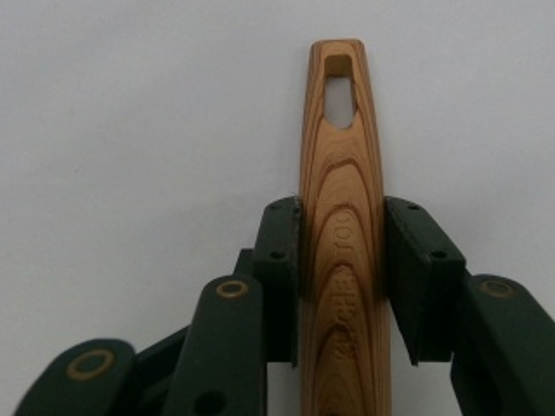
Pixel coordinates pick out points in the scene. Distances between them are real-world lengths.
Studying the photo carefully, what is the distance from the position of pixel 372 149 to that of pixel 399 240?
0.078ft

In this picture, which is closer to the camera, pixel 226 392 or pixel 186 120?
pixel 226 392

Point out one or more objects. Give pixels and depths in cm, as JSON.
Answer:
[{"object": "wooden utensil handle", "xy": [342, 163], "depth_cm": 9.1}]

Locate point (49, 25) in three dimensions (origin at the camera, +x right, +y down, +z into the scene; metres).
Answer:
(-0.073, -0.059, 0.125)

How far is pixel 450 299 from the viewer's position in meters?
0.071

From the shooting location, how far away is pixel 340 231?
8.7cm

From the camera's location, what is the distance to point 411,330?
0.077m

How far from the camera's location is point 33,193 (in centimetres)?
11.9

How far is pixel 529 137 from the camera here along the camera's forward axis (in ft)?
0.364

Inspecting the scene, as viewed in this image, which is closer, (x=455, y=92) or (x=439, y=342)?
(x=439, y=342)

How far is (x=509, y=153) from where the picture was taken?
111 millimetres

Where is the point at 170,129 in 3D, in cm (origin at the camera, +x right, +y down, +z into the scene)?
(-3.3, -2.4, 11.8)

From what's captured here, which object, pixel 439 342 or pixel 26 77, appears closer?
pixel 439 342

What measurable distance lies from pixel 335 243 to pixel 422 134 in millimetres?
51

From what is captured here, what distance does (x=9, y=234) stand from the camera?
117 millimetres

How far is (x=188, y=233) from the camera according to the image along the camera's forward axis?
4.49 inches

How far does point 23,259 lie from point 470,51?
0.498ft

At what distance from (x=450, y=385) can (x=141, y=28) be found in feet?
0.470
